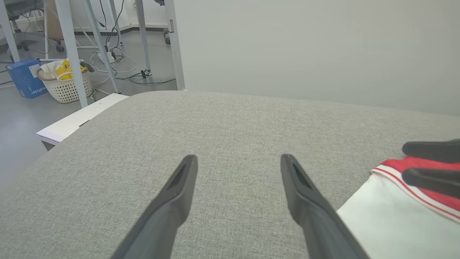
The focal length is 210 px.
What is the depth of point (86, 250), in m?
0.18
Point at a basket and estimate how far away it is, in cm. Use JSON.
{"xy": [62, 88], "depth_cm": 111.5}
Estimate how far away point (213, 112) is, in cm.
34.8
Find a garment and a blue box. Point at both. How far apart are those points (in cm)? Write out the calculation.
Garment: at (431, 239), depth ≈ 17.3 cm
Blue box: at (22, 70), depth ≈ 113.9 cm
Offset across the image ≈ 145.6 cm
Depth offset = 113.9 − 17.3 = 96.6 cm
Distance = √(offset across the image² + depth offset²) = √(145.6² + 96.6²) = 174.7 cm
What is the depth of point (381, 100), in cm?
58.5
